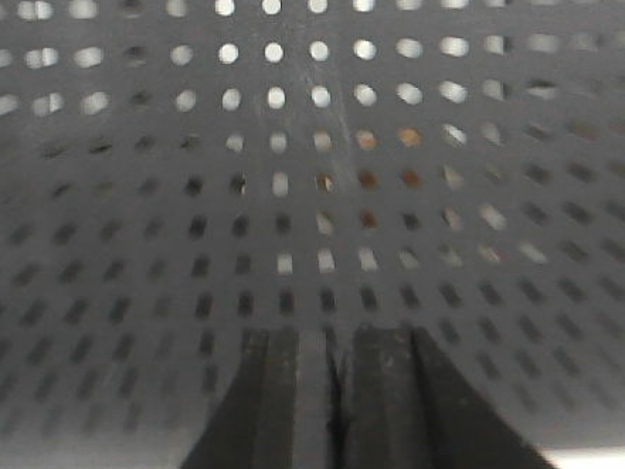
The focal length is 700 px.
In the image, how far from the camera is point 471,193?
0.265 m

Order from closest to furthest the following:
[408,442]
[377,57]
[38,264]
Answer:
[408,442] < [377,57] < [38,264]

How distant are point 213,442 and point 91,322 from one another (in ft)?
0.690

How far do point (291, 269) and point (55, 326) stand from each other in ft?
0.308

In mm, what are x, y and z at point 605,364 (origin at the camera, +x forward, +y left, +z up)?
(292, -121, -54)

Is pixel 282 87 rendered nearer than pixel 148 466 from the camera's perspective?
Yes

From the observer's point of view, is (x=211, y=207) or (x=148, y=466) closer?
(x=211, y=207)

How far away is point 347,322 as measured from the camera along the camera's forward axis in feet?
0.923

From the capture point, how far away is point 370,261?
0.273 meters

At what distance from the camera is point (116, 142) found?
0.844ft

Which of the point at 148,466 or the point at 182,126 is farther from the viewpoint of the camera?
the point at 148,466

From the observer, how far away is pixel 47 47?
0.809 ft

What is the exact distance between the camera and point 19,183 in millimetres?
262

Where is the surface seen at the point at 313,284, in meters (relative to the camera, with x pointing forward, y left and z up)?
(0.276, -0.001, -0.019)

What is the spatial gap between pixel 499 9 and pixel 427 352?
7.03 inches

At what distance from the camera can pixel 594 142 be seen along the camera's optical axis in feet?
0.853

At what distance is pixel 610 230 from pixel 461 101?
0.262ft

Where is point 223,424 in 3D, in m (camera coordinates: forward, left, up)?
(0.088, 0.011, -0.023)

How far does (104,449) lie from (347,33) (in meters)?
0.195

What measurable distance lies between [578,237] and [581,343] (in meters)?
0.047

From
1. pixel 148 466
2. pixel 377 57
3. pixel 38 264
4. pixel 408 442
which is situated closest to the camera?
pixel 408 442

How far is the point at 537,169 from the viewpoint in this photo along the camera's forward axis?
0.263 metres

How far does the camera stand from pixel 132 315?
0.279 metres
